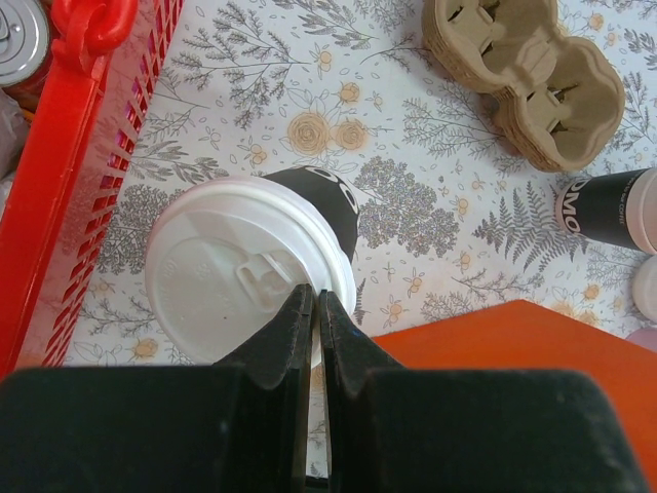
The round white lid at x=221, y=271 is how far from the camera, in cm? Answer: 15.1
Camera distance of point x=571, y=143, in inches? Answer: 15.2
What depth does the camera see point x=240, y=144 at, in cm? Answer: 36.3
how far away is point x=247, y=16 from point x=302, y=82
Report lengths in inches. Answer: 2.8
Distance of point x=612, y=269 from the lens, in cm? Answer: 48.4
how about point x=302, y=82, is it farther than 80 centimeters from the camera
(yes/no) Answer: no
